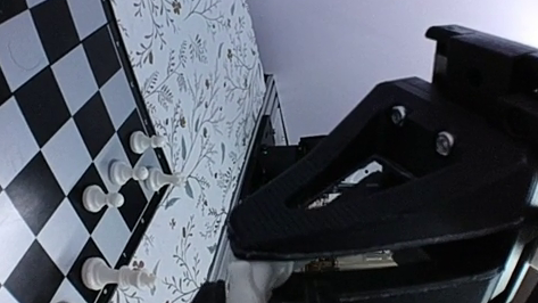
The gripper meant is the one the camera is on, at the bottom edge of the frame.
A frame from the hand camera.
Input: Measure how far the chessboard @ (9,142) is from the gripper's fingertips.
Output: 5.4 inches.
Input: how far do the fingers have to go forward to get to the white pawn @ (94,199)
Output: 3.8 inches.
Input: Looking at the gripper, is the white pawn @ (94,199) off to its left or its right?
Output: Left.
